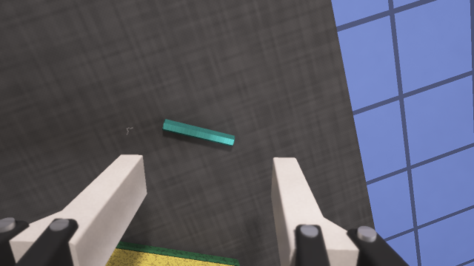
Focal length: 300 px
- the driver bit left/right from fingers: Left by 10 mm
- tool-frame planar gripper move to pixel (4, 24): Left by 98 mm and up by 63 mm
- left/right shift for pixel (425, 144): Right by 137 mm
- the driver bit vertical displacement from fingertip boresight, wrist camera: Up by 7 mm
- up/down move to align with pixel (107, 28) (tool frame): Up by 61 mm
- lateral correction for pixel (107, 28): Left by 53 mm
